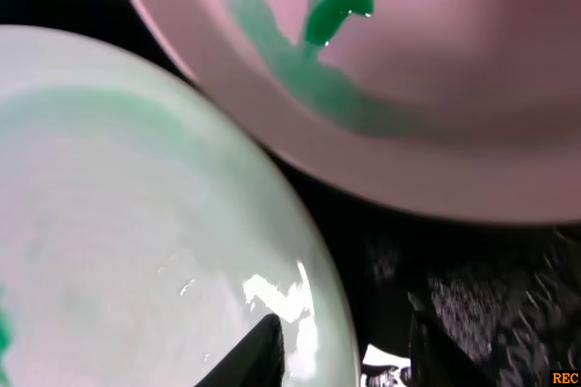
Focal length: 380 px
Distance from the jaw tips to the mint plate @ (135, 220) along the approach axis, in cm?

3.7 centimeters more.

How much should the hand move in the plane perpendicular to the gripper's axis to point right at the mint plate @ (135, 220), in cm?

Just 6.7 centimeters left and 1.6 centimeters up.

